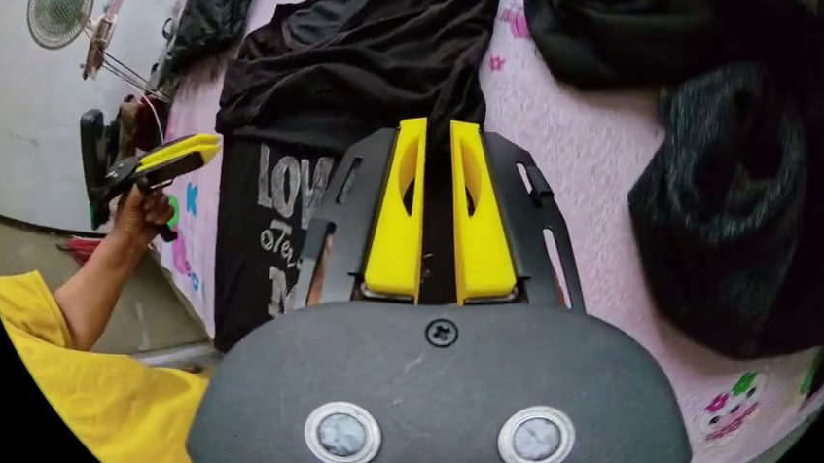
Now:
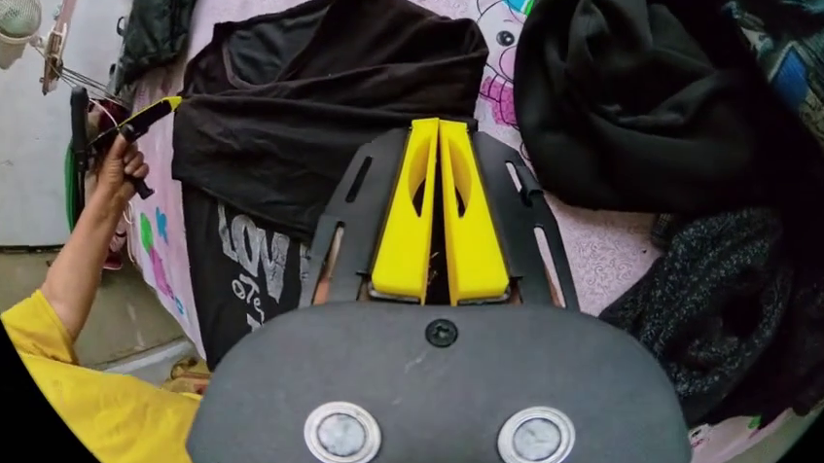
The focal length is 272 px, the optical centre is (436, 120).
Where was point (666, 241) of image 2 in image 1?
[668, 116]
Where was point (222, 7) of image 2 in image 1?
out of view
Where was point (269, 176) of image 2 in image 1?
[321, 109]
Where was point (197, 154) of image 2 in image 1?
[246, 114]
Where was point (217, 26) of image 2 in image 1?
[278, 7]
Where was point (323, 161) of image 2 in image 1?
[373, 85]
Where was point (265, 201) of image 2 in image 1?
[313, 132]
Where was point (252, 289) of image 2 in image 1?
[283, 233]
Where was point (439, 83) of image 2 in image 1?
[469, 9]
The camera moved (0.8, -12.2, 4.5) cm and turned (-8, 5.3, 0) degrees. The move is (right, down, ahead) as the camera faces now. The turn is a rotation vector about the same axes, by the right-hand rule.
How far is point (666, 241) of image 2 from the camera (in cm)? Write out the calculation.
In image 1: (668, 116)
Lens distortion: too large to triangulate
Depth by eye ≈ 14.7 cm
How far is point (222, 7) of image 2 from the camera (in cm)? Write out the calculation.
In image 1: out of view, so can't triangulate
Depth by eye ≈ 37.0 cm
